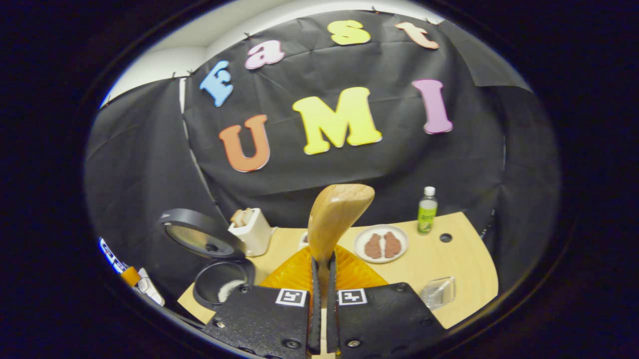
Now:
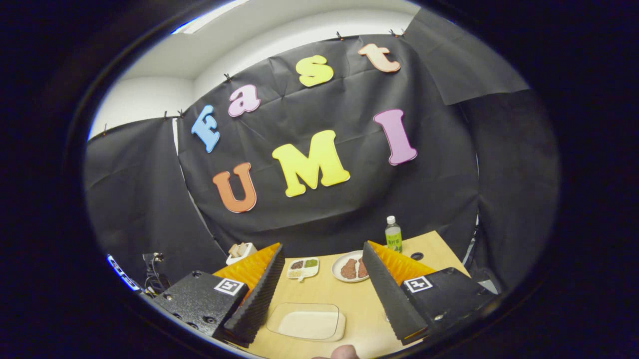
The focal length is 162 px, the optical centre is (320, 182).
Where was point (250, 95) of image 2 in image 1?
[273, 49]
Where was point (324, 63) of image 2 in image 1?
[360, 27]
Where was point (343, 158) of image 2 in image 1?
[375, 117]
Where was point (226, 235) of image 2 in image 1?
[229, 198]
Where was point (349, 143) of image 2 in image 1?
[383, 103]
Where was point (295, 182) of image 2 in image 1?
[318, 138]
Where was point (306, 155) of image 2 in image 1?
[334, 110]
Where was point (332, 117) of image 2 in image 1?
[366, 76]
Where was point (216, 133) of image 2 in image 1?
[229, 87]
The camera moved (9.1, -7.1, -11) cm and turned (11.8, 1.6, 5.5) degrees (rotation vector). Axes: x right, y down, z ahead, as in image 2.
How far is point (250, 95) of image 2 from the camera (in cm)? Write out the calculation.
Same point in image 1: (273, 49)
Lens distortion: too large to triangulate
Depth ≈ 84.0 cm
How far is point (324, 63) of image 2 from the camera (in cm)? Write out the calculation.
Same point in image 1: (360, 27)
Lens distortion: too large to triangulate
Depth ≈ 77.2 cm
